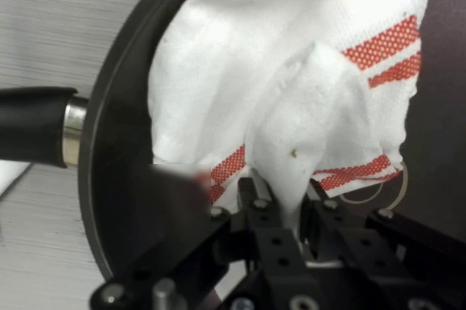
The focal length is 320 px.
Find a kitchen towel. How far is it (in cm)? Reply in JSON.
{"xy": [284, 74], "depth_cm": 13.7}
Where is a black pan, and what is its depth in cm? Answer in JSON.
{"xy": [4, 130], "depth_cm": 14.4}
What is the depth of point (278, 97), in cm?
13.9
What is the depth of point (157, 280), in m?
0.087
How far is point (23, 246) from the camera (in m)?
0.251
